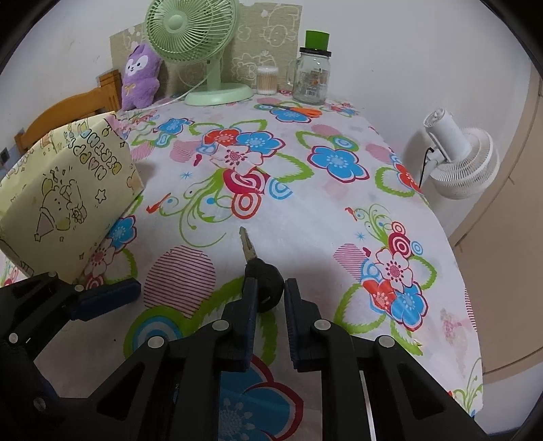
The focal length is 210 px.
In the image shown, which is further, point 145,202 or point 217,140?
point 217,140

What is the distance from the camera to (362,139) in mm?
308

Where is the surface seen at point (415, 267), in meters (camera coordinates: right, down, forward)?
(0.132, 0.032, 0.154)

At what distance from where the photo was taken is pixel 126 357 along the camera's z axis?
0.320ft

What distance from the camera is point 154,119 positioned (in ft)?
1.140

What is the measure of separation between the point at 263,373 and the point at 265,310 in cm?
4.1

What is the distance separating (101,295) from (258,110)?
395 mm

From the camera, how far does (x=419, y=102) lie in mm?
456

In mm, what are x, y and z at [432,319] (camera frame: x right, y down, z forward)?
(134, 72, 122)

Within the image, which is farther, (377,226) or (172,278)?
(377,226)

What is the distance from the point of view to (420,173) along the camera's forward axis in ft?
1.699

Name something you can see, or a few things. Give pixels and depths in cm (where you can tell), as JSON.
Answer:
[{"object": "glass jar", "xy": [312, 79]}, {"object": "fuzzy purple plush toy", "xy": [141, 79], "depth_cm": 36.7}, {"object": "pale green fan", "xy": [195, 32]}, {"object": "key", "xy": [259, 271], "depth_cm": 13.2}, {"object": "yellow gift box", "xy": [64, 200]}, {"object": "table", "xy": [322, 217], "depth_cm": 18.5}]

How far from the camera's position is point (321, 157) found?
25.1 cm

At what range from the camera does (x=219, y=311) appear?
12.8 centimetres

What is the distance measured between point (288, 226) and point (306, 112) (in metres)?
0.311

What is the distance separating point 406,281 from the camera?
14.5 centimetres

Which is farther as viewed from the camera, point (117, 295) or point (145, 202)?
point (145, 202)

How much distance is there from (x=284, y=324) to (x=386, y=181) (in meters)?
0.215
